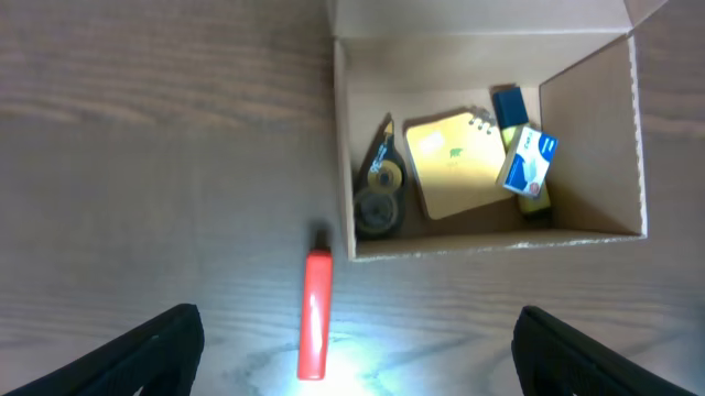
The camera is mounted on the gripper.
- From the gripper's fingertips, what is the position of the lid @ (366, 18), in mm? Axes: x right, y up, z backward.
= (8, 144, -122)
